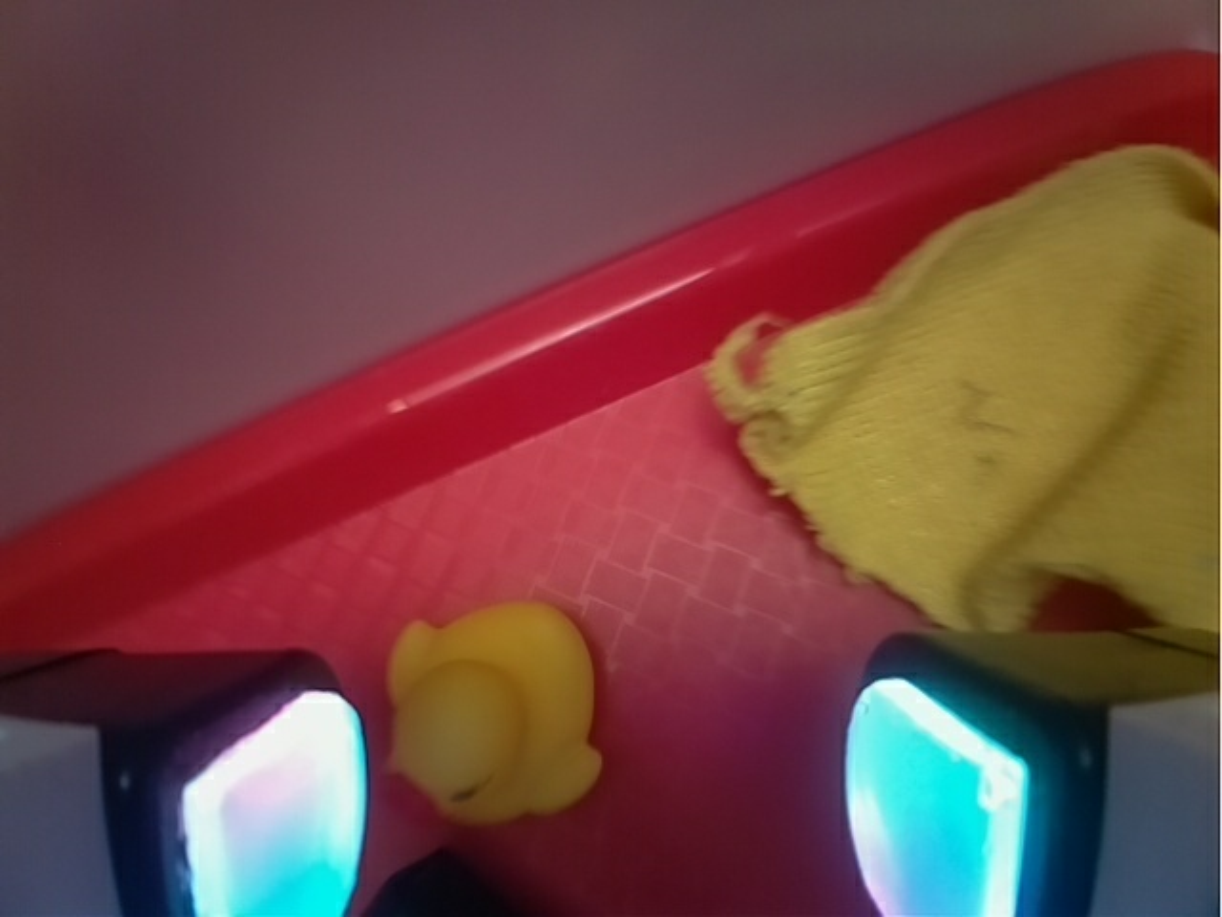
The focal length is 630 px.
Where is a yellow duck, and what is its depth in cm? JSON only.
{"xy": [493, 711], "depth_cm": 9.8}
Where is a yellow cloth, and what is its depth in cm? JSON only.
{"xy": [995, 402], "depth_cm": 10.8}
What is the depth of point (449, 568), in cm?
12.2
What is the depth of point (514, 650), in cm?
10.3
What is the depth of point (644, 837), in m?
0.105
